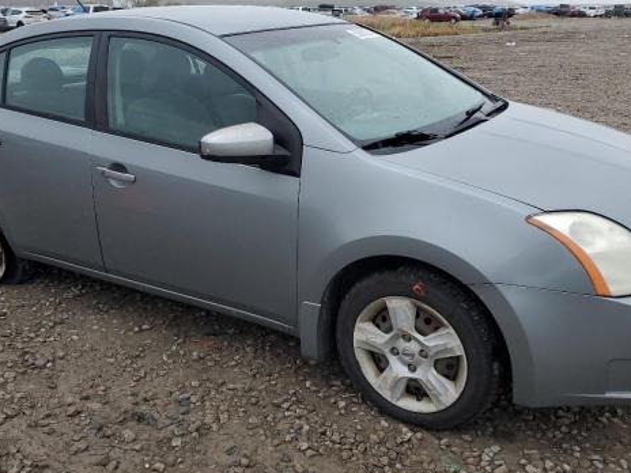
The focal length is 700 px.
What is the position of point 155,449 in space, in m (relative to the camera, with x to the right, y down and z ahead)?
(-0.65, 0.86, 2.83)

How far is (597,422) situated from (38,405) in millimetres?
2434

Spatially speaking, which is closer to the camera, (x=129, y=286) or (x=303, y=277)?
(x=303, y=277)

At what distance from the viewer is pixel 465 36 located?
33.1 metres

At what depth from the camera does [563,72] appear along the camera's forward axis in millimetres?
15571

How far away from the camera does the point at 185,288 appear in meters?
3.39

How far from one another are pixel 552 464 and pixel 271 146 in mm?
1663

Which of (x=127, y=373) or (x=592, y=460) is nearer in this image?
(x=592, y=460)

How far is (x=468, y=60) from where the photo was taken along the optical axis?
1948 centimetres

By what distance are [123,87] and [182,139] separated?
0.49 m

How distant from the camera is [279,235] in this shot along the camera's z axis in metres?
2.96

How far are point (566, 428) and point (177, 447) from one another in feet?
5.26

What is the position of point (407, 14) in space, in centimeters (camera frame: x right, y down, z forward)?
(1024, -2480, 7856)

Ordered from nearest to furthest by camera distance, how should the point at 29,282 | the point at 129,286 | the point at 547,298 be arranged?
the point at 547,298, the point at 129,286, the point at 29,282

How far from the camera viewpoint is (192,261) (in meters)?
3.28

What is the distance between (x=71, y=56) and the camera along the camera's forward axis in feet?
11.9

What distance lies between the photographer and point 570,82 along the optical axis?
13.7 metres

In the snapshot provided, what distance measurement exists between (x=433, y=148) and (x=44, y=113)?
2.08m

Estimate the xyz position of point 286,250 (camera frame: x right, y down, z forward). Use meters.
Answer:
(-0.12, 0.06, 2.96)

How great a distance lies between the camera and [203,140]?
2.84m

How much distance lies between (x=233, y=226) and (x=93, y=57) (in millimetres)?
1220

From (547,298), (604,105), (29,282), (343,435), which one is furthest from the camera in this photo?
(604,105)
